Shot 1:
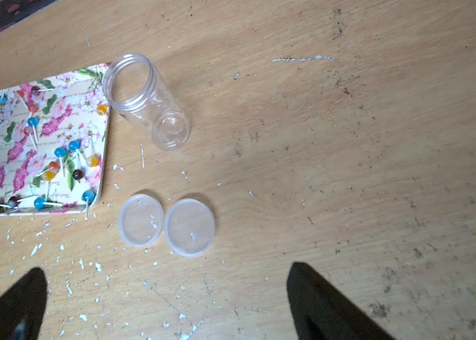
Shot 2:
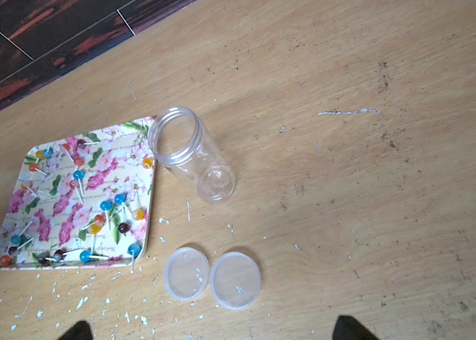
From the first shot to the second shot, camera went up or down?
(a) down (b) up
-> (b)
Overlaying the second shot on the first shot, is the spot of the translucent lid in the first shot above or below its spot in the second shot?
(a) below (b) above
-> (b)
